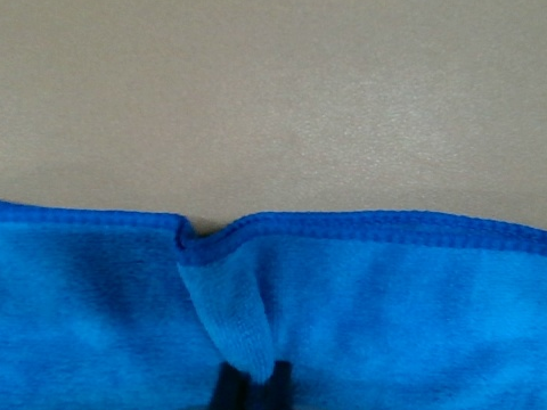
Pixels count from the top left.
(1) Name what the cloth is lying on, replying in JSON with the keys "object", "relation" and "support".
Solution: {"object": "cloth", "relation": "on", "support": "plain beige surface"}
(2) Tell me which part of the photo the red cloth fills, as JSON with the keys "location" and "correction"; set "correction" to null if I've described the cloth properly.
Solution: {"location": "bottom", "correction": "the cloth is blue, not red"}
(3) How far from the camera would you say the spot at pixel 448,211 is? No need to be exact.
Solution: 150 mm
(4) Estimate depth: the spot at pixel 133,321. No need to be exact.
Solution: 146 mm
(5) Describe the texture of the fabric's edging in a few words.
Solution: ribbed, with close overlock-style stitching
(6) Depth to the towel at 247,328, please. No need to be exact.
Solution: 141 mm
